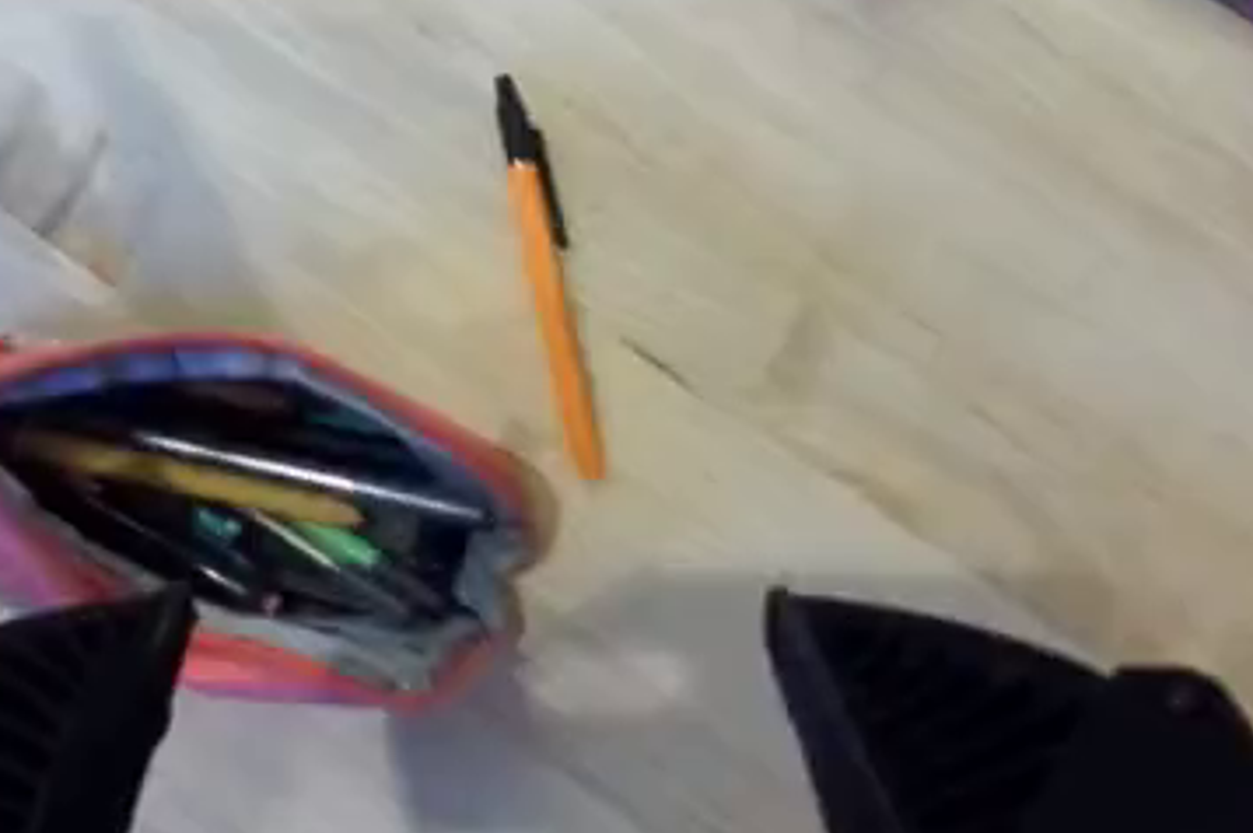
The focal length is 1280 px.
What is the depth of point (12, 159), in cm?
47.5
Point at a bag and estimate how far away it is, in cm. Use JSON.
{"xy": [96, 467], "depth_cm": 41.1}
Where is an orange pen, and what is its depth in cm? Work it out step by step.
Position in the image: (540, 222)
Edge pixels: (510, 79), (596, 480)
Size in the image = √((596 − 510)² + (480 − 79)²) = 410 px
True size ≈ 14.5 cm
Depth = focal length × true size / size in the image = 1280 × 14.5 / 410 = 45.3 cm
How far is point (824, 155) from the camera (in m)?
0.447
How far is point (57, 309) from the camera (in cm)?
46.9
